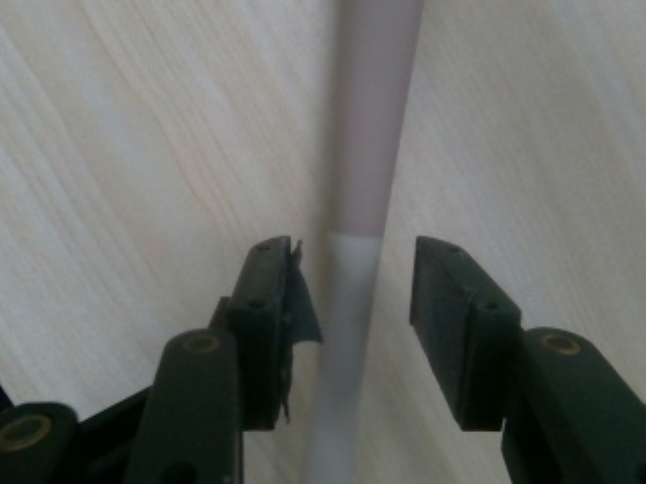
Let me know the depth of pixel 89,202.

12.4 cm

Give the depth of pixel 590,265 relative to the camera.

14.3 cm

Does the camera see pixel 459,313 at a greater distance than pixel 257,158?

no

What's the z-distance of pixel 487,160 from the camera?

13.6 cm

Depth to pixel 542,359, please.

6.4 cm

